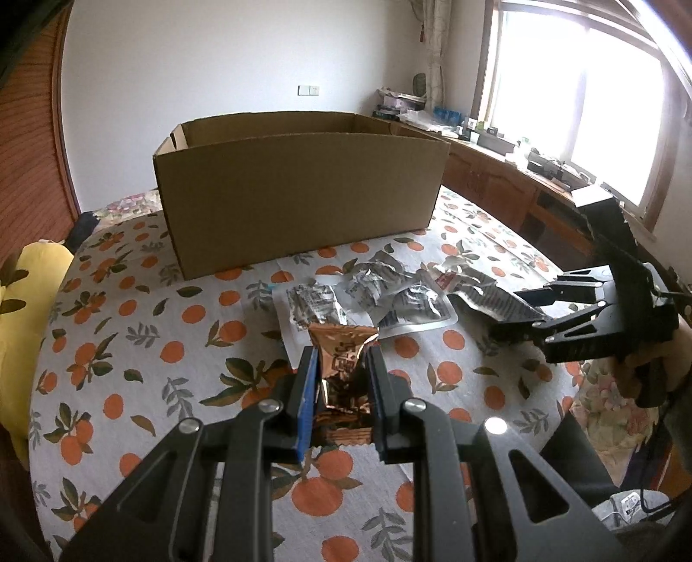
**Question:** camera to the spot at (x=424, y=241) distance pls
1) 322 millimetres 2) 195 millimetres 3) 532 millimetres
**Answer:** 1

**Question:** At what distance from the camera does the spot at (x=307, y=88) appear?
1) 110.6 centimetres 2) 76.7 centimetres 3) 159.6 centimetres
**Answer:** 3

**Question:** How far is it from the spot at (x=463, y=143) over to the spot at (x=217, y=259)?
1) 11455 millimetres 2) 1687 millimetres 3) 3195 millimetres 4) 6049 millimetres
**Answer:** 2

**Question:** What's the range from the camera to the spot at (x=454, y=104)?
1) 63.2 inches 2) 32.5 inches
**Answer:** 1

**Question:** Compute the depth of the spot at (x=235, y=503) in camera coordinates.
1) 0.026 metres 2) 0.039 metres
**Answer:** 2

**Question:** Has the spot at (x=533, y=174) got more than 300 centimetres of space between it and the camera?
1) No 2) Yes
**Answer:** 1

